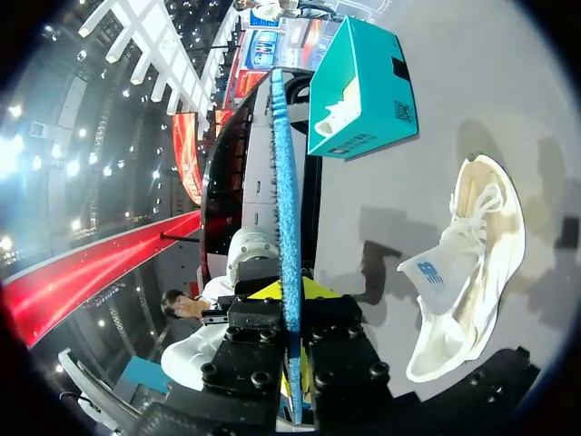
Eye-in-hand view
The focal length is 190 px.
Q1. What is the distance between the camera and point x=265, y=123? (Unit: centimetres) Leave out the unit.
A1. 246.2

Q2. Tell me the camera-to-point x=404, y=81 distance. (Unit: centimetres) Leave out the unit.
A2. 28.6

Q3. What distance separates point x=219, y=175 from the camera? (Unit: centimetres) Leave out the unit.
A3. 246.8

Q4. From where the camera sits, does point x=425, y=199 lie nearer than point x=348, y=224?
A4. Yes.

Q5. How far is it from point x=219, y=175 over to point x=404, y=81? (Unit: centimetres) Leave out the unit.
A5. 252.7

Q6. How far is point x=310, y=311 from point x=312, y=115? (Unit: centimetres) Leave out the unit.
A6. 66.1

